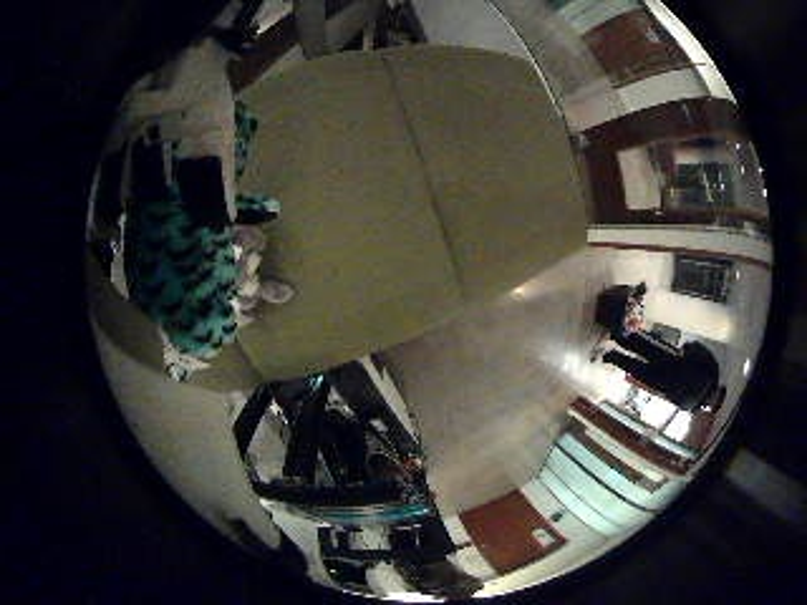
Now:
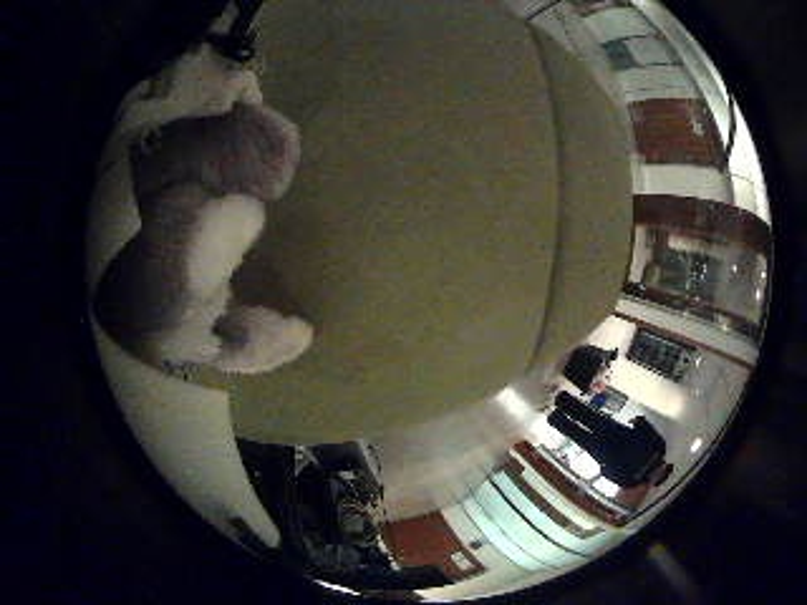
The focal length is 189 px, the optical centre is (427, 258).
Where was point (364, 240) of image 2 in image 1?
[317, 243]
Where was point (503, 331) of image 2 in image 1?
[410, 270]
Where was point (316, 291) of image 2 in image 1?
[306, 267]
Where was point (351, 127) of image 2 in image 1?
[299, 204]
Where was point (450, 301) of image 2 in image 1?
[363, 258]
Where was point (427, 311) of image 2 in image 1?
[353, 265]
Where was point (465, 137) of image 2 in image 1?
[345, 183]
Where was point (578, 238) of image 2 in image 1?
[464, 194]
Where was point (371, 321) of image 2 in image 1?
[330, 274]
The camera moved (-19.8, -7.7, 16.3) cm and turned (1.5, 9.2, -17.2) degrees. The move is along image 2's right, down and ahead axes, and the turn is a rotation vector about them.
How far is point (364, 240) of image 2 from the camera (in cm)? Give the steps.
Same point in image 1: (317, 243)
Lens distortion: too large to triangulate
Depth by eye ≈ 13.5 cm
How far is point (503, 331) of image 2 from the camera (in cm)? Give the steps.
Same point in image 1: (410, 270)
Lens distortion: small
Without the rotation = (410, 270) rotated by (-1.5, -9.2, 17.2) degrees = (375, 265)
Parallax in x = 375 - 503 = -128 px
Pixels from centre = 375 - 427 = -52 px
Depth = (focal length * move right - pixels from centre * move ahead) / parallax = (189 * (-19.8) - (-52) * 16.3) / (-128) = (-3742.2 - (-847.6)) / (-128) = -2894.6 / (-128) = 22.6 cm
